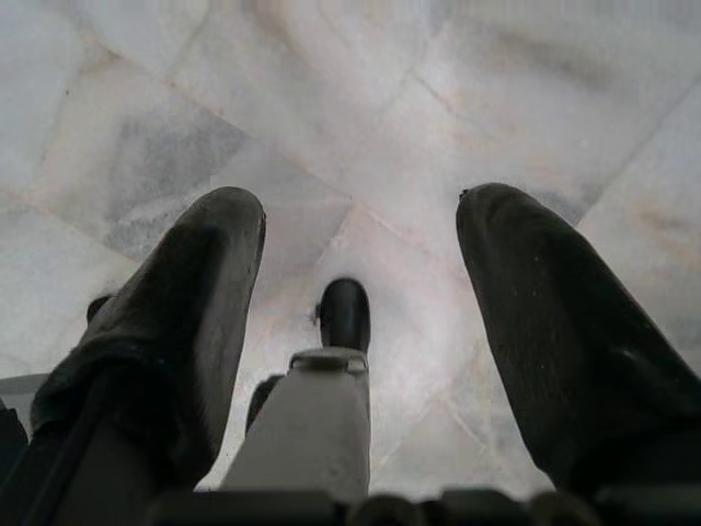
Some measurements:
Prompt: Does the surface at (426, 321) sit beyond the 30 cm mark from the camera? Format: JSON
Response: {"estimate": true}

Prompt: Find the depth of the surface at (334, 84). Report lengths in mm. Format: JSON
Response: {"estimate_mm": 624}

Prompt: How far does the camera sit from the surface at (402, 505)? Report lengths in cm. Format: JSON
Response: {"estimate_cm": 8.8}

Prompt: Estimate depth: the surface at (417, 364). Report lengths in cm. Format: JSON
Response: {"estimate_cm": 65.2}

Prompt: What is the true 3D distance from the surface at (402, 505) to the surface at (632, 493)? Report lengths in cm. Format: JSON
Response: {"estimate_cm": 4.2}

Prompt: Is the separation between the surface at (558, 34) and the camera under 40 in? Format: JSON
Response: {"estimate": true}

